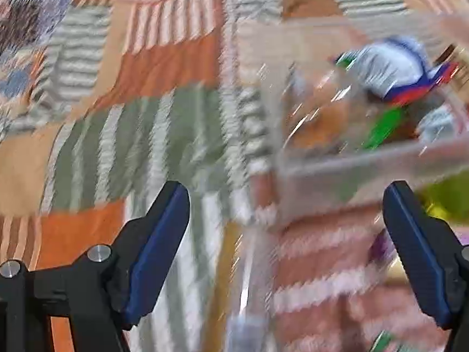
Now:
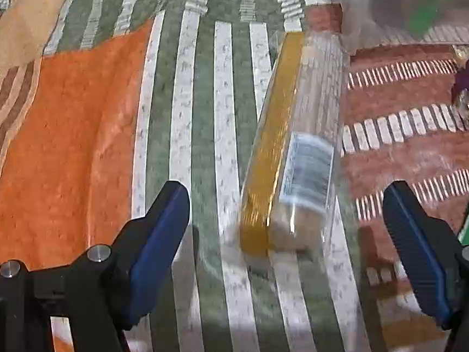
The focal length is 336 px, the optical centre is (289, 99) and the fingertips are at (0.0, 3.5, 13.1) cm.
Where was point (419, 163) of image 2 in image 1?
[333, 317]
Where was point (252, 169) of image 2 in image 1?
[207, 332]
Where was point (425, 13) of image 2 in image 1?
[347, 187]
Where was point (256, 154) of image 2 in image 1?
[208, 324]
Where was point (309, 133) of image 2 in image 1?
[242, 314]
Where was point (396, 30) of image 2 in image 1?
[324, 201]
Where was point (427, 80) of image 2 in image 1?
[347, 246]
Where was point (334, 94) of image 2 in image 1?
[261, 281]
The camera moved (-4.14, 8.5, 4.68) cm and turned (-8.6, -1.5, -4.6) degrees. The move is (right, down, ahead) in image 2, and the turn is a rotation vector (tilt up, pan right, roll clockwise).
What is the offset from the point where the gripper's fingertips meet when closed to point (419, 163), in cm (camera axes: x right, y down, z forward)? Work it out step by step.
Same point in image 1: (333, 317)
Lens distortion: noticeable, but triangulation still works here
Corrected for the turn = (333, 317) rotated by (8.6, 1.5, 4.6) degrees = (324, 255)
Parallax in x = 324 - 419 = -95 px
Pixels from centre = 324 - 289 = 35 px
Depth = (focal length × move right - pixels from centre × move ahead) / parallax = (336 × (-4.14) - 35 × 4.68) / (-95) = (-1391.04 - 163.8) / (-95) = -1554.84 / (-95) = 16.4 cm
Right of the camera ≈ 6.7 cm
Down from the camera ≈ 3.3 cm
From the fingertips = (right, down, depth) - fingertips = (6.7, 3.3, 16.4) - (0.0, 3.5, 13.1) = (6.7, -0.2, 3.3) cm
Would the fingertips close on that exact spot? no
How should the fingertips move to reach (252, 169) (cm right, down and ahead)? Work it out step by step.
Same point in image 1: (207, 332)
Lens distortion: too large to triangulate
Depth ≈ 14.0 cm
Right of the camera = (x - centre x) × depth / focal length = (252 - 289) × 14.0 / 336 = -1.5 cm
Down from the camera = (y - centre y) × depth / focal length = (169 - 99) × 14.0 / 336 = 2.9 cm
From the fingertips = (right, down, depth) - fingertips = (-1.5, 2.9, 14.0) - (0.0, 3.5, 13.1) = (-1.5, -0.6, 0.9) cm
Would the fingertips close on that exact spot? maybe
